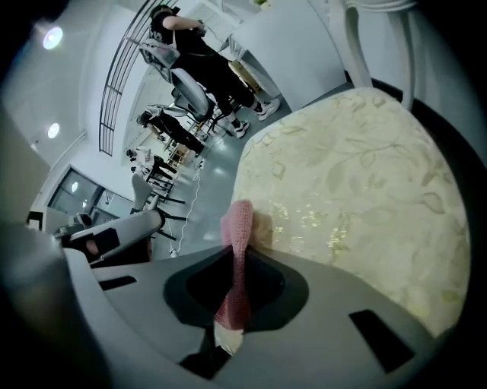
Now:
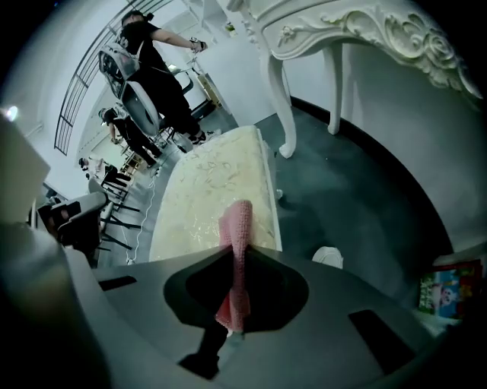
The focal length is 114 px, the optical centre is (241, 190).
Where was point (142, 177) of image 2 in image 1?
[187, 170]
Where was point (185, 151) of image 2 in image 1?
[228, 142]
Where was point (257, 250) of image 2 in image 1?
on the gripper
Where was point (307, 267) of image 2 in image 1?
on the gripper
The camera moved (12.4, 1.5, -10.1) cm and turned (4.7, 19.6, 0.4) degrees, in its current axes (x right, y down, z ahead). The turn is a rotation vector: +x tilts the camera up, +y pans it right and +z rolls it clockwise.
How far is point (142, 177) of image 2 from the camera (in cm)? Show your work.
In image 1: (187, 170)
Lens distortion: too large to triangulate
Depth by eye ≈ 204.7 cm
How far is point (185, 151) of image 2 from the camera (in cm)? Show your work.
In image 1: (228, 142)
Lens distortion: too large to triangulate
Depth by eye ≈ 148.4 cm
